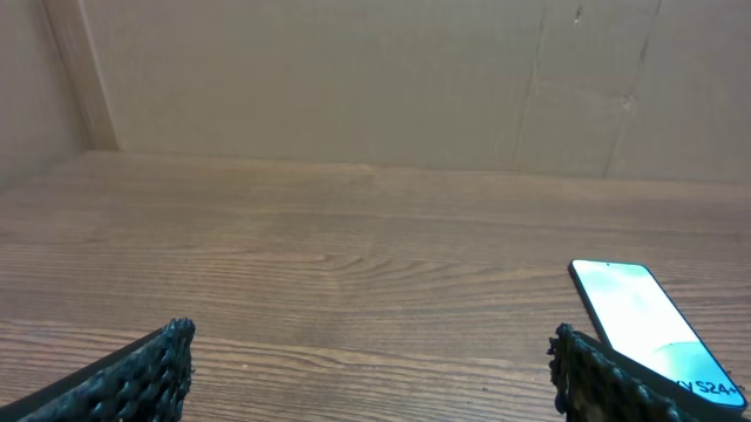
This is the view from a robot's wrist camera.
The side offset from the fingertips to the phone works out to 22.0 cm right.
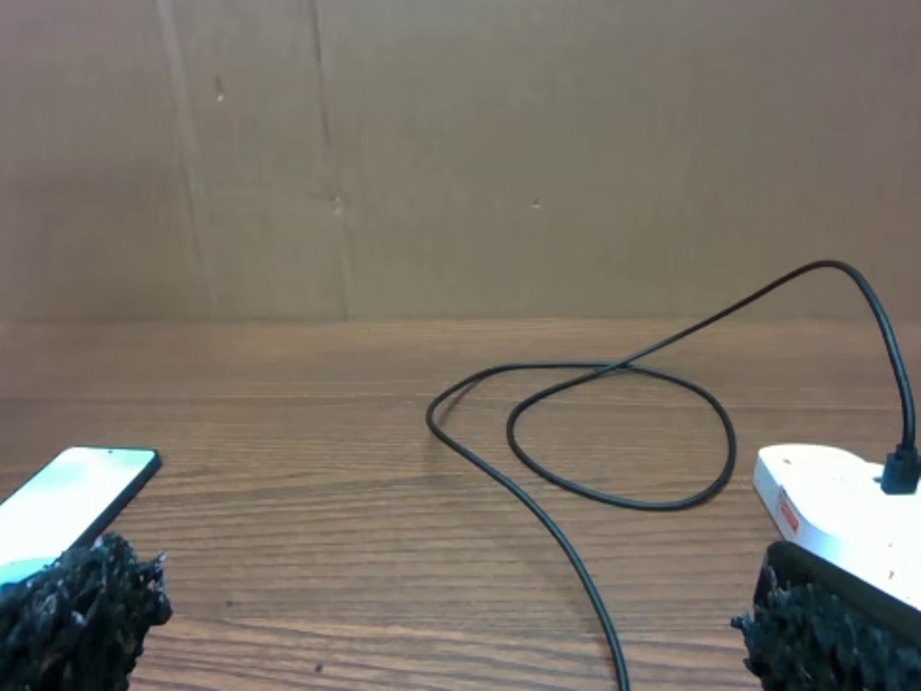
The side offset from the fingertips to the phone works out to 24.6 cm left.
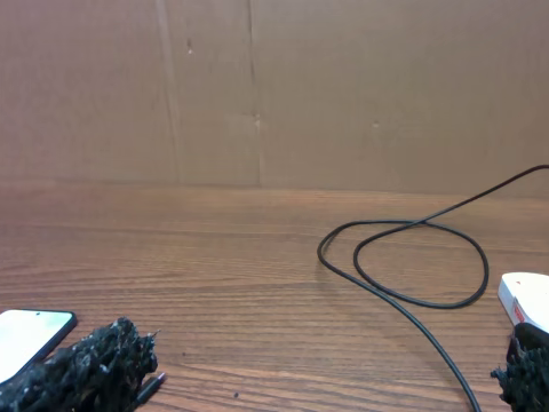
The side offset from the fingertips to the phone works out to 27.5 cm left.
